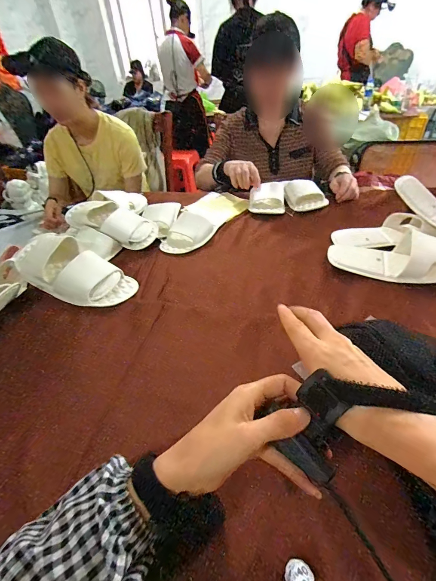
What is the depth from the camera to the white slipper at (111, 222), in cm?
75.5
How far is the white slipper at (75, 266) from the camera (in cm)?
64.3
